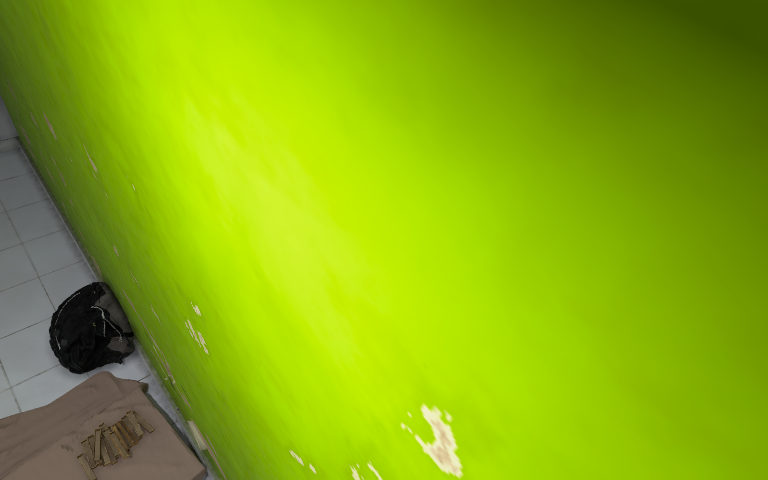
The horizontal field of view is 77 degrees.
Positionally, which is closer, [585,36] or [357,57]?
[585,36]

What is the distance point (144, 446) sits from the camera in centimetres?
215.1

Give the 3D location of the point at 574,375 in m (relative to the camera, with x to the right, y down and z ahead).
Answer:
(0.117, 0.083, 0.296)

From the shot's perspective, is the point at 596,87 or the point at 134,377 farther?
the point at 134,377

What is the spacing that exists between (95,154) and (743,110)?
1435mm

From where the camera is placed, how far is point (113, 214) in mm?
1459

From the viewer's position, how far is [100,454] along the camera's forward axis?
6.728 feet

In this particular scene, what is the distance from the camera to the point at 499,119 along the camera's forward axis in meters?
0.264

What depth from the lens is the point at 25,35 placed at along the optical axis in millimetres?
1386

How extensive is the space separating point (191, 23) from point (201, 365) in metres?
1.041

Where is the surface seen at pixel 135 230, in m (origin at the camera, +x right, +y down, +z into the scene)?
(-0.657, -0.025, 1.277)

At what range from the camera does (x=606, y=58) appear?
0.209 meters

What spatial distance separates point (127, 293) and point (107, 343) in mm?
563

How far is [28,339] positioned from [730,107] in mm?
3099

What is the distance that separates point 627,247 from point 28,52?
1.816 meters

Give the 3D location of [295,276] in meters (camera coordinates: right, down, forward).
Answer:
(-0.104, 0.043, 0.570)

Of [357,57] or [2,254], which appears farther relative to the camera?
[2,254]

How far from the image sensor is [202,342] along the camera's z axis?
118.3 centimetres

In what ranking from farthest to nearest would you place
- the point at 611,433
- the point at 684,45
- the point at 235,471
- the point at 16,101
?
1. the point at 16,101
2. the point at 235,471
3. the point at 611,433
4. the point at 684,45

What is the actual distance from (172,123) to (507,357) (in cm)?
58.3

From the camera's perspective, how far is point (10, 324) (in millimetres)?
2538

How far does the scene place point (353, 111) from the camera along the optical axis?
36.0cm

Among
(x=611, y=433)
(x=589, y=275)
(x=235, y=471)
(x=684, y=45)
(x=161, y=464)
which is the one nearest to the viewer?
(x=684, y=45)
